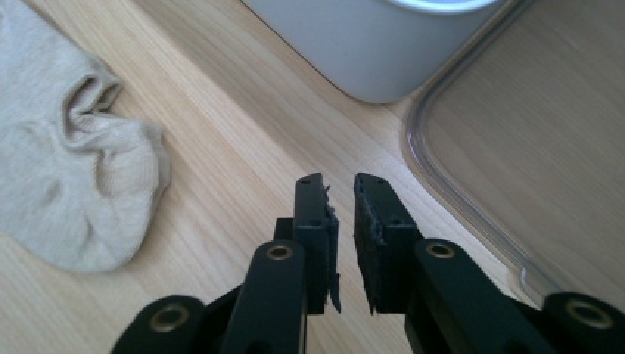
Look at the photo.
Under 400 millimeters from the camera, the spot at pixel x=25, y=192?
yes
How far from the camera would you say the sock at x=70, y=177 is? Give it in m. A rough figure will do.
Approximately 0.16 meters.
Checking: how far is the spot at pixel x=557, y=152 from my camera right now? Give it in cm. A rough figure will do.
I'd estimate 18 centimeters.
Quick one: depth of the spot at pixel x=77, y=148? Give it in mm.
Close to 150 millimeters.
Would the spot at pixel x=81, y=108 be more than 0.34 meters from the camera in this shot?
no
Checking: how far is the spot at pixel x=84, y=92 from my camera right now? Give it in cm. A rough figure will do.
16 centimeters from the camera.
